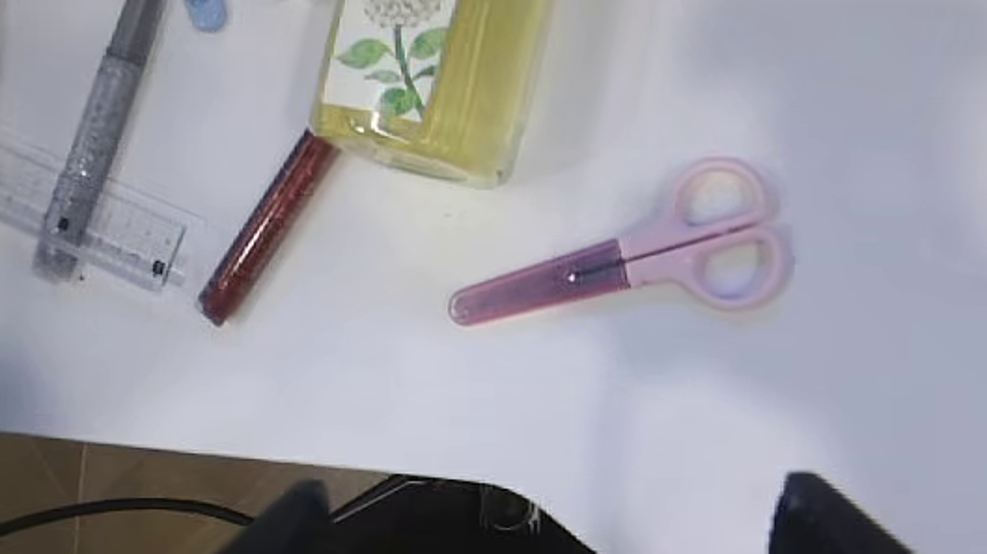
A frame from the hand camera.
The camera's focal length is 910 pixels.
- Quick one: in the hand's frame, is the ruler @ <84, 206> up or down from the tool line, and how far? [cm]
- Down: 4.7 centimetres
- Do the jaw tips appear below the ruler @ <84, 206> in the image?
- Yes
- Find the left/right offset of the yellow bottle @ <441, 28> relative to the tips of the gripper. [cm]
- Left: 3.0 centimetres
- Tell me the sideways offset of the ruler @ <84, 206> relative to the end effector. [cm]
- Left: 18.9 centimetres
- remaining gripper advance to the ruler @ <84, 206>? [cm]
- 27.6 centimetres
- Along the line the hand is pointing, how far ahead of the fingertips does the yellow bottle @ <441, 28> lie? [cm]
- 20.3 centimetres
